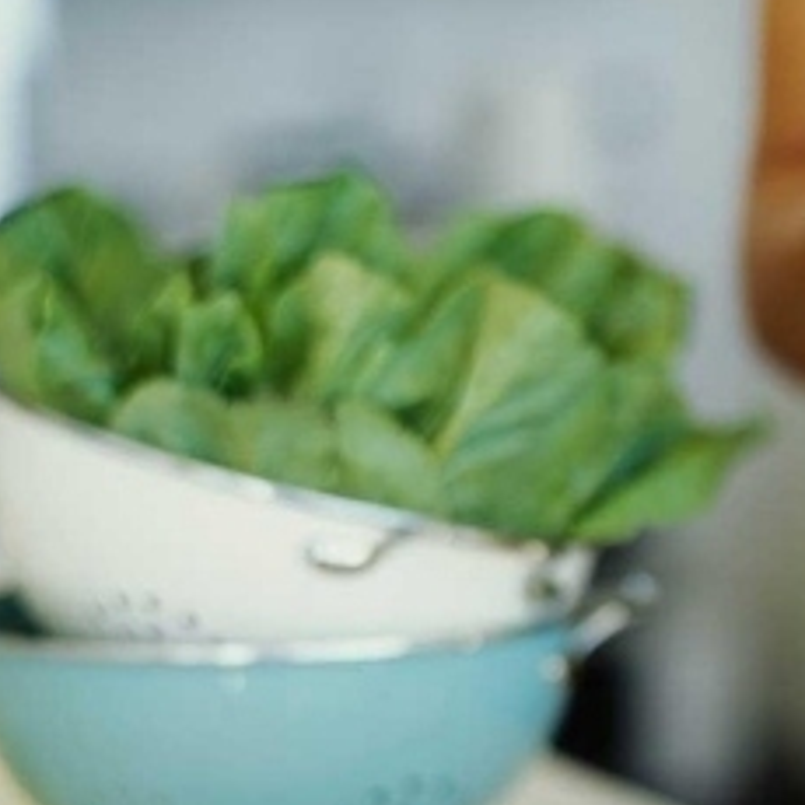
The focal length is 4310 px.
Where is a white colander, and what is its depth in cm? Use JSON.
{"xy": [236, 547], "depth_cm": 152.5}
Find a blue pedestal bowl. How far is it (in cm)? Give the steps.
Position in the image: (264, 785)
Edge pixels: (12, 771), (495, 799)
Size in the image = sqrt((495 - 12)^2 + (799 - 771)^2) = 484 px
Real size: about 17.6 cm
Depth = focal length * real size / size in the image = 4310 * 17.6 / 484 = 156.7 cm
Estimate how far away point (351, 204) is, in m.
1.578
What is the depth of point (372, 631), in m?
1.551
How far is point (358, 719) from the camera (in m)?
1.552
